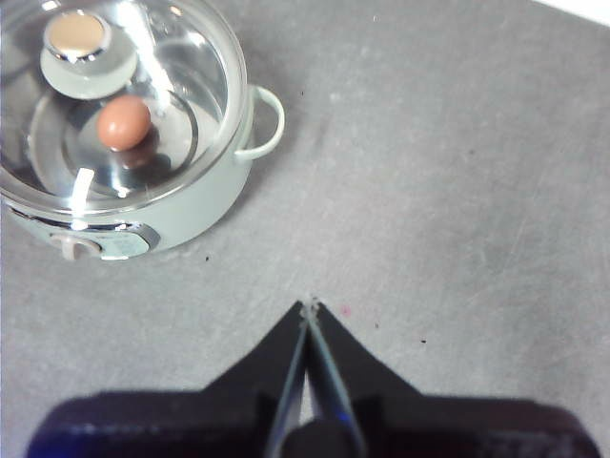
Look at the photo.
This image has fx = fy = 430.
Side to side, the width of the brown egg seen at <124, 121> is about 53 millimeters.
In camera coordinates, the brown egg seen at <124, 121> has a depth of 399 millimeters.
